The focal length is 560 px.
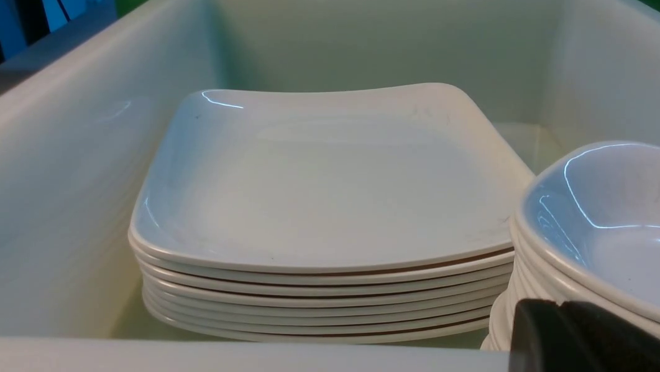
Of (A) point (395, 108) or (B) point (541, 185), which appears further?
(A) point (395, 108)

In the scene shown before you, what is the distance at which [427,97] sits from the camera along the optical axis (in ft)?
1.550

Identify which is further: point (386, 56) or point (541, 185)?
point (386, 56)

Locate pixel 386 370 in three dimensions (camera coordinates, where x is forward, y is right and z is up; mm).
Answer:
(120, 12, -40)

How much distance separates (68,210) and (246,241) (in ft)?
0.316

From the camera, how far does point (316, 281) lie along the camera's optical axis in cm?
28.0

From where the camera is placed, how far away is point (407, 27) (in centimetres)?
52.8

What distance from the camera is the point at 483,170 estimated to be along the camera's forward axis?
37.1 cm

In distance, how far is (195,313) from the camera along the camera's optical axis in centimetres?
30.0

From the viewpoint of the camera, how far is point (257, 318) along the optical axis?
0.294m

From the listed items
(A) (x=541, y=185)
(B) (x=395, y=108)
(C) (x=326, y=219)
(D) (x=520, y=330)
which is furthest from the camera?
(B) (x=395, y=108)

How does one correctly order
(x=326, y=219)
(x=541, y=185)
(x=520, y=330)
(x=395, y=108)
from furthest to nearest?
(x=395, y=108)
(x=326, y=219)
(x=541, y=185)
(x=520, y=330)

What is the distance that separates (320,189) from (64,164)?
0.150 meters

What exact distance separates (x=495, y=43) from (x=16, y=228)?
427 millimetres

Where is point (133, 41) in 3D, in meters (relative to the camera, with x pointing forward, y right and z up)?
(0.406, -0.139, 0.103)

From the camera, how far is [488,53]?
0.533m

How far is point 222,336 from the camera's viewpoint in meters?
0.304

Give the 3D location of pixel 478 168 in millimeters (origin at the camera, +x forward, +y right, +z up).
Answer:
(374, 100, 12)

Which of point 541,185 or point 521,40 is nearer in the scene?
point 541,185

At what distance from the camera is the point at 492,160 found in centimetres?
37.4

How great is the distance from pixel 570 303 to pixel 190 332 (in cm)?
26.2

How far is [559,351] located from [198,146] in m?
0.361

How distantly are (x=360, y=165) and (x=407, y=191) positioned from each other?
0.154 feet
